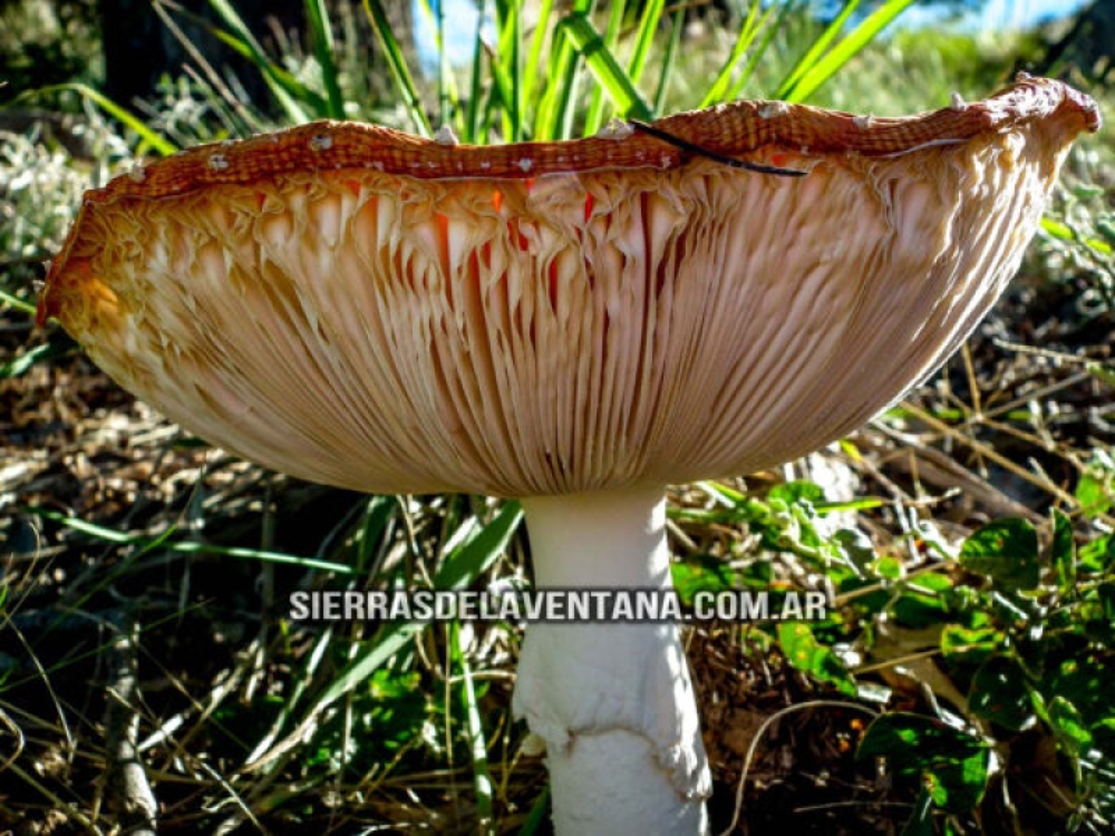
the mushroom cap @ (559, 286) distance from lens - 0.229 m.
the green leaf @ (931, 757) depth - 0.286 m.
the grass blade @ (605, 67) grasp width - 0.005 m.
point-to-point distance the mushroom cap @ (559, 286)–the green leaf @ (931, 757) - 0.122 m.
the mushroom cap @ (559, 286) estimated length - 0.152 m.
